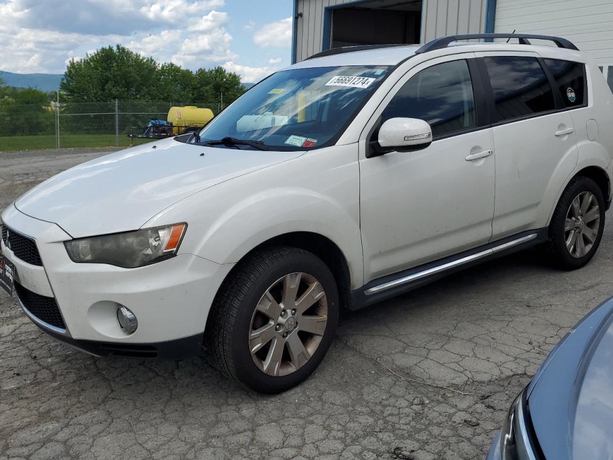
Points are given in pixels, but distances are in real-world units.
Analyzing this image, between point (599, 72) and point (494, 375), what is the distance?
3139 millimetres

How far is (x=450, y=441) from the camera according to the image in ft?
8.75

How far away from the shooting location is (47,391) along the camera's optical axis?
3.23 metres

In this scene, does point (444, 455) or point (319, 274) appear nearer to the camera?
point (444, 455)

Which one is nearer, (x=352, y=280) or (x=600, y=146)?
(x=352, y=280)

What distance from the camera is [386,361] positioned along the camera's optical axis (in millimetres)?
3447

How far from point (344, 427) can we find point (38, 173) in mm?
11798

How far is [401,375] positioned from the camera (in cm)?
328

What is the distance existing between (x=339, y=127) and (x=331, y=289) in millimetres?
902

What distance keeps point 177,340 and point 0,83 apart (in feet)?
220

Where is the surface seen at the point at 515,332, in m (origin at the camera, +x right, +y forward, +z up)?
(1.30, 3.79, -0.64)

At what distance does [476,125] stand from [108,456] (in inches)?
112

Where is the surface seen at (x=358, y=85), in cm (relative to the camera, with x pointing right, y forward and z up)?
(31, 362, 86)

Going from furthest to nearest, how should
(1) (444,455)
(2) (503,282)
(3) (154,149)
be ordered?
(2) (503,282) → (3) (154,149) → (1) (444,455)

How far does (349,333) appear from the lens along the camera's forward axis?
3.85 m

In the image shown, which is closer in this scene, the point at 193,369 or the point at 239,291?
the point at 239,291

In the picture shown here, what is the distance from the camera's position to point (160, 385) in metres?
3.27

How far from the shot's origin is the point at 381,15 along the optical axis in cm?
2141

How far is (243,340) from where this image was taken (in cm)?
285

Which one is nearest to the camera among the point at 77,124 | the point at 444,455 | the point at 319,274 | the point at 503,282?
the point at 444,455

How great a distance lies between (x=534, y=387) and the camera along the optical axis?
1628 millimetres

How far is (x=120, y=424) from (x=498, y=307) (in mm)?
2577

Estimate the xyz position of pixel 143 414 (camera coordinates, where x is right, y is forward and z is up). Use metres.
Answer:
(-0.78, 2.99, -0.88)
